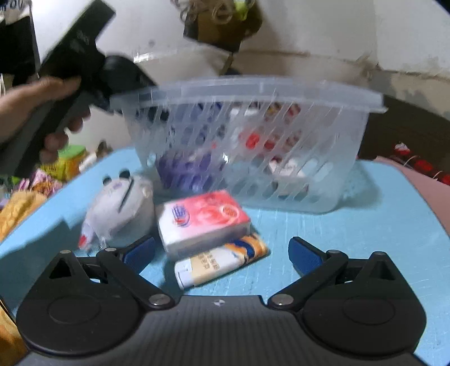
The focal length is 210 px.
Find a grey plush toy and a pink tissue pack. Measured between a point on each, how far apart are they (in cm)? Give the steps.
Grey plush toy: at (121, 208), depth ≈ 14.3 cm
Pink tissue pack: at (202, 216), depth ≈ 16.8 cm
Offset in the image plane ≈ 6.0 cm
Depth offset = 16.8 − 14.3 = 2.5 cm
Total distance = √(offset in the image plane² + depth offset²) = √(6.0² + 2.5²) = 6.5 cm
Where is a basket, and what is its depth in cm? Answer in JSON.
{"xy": [253, 90], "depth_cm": 13.9}
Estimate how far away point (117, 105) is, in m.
0.18
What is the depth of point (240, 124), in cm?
16.4
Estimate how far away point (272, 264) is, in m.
0.16
